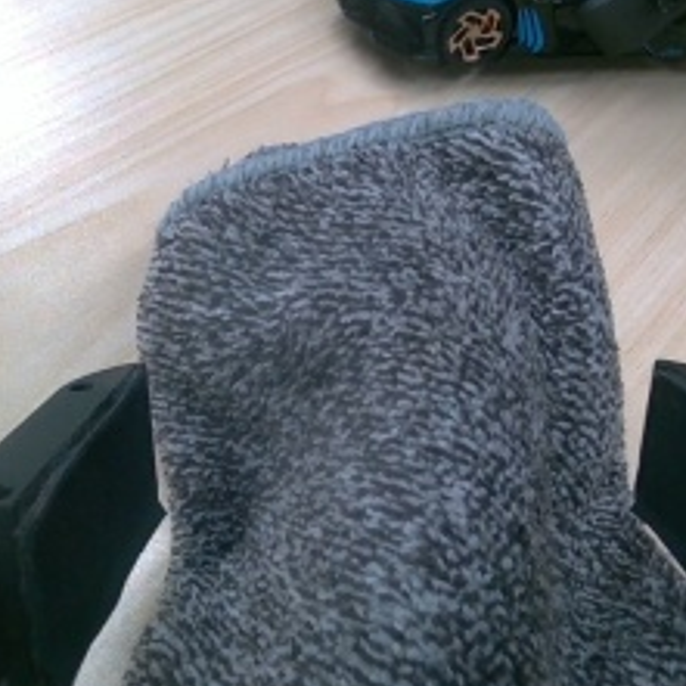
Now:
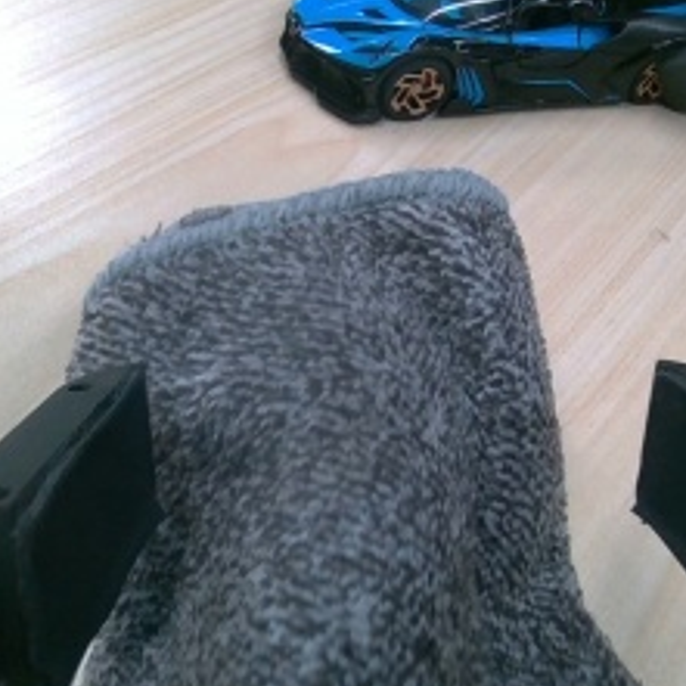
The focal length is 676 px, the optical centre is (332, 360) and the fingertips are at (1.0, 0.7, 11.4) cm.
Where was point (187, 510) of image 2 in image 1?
[265, 426]
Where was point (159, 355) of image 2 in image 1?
[240, 274]
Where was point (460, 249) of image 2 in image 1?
[529, 174]
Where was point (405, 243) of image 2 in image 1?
[473, 170]
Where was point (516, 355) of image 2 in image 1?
[583, 277]
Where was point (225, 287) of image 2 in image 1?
[301, 209]
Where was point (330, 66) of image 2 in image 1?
[388, 7]
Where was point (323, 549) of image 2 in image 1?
[415, 442]
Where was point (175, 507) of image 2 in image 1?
[252, 424]
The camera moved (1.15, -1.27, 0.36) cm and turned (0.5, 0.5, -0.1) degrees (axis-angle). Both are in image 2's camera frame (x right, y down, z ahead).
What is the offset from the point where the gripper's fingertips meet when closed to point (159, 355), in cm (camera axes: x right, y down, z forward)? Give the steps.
In image 1: (240, 274)
Lens distortion: small
Without the rotation = (240, 274) rotated by (-0.5, -0.5, 0.1) degrees = (234, 280)
Parallax in x = 234 - 159 = 75 px
Pixels from centre = 234 - 332 = -98 px
Depth = (focal length × move right - pixels from centre × move ahead) / parallax = (676 × 1.15 - (-98) × 0.36) / 75 = (777.4 - (-35.28)) / 75 = 812.68 / 75 = 10.8 cm
Right of the camera = (x - centre x) × depth / focal length = (159 - 332) × 10.8 / 676 = -2.8 cm
Down from the camera = (y - centre y) × depth / focal length = (355 - 360) × 10.8 / 676 = -0.1 cm
From the fingertips = (right, down, depth) - fingertips = (-2.8, -0.1, 10.8) - (1.0, 0.7, 11.4) = (-3.8, -0.8, -0.6) cm
Would closing now pinch that exact spot? maybe
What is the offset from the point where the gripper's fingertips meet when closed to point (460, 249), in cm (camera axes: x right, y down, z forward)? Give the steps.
In image 1: (529, 174)
Lens distortion: small
Without the rotation = (529, 174) rotated by (-0.5, -0.5, 0.1) degrees = (522, 181)
Parallax in y = 181 - 249 = -68 px
Pixels from centre = 181 - 360 = -179 px
Depth = (focal length × move down - pixels from centre × move ahead) / parallax = (676 × (-1.27) - (-179) × 0.36) / (-68) = (-858.52 - (-64.44)) / (-68) = -794.08 / (-68) = 11.7 cm
Right of the camera = (x - centre x) × depth / focal length = (460 - 332) × 11.7 / 676 = 2.2 cm
Down from the camera = (y - centre y) × depth / focal length = (249 - 360) × 11.7 / 676 = -1.9 cm
From the fingertips = (right, down, depth) - fingertips = (2.2, -1.9, 11.7) - (1.0, 0.7, 11.4) = (1.2, -2.6, 0.3) cm
Would closing now pinch that exact spot? no
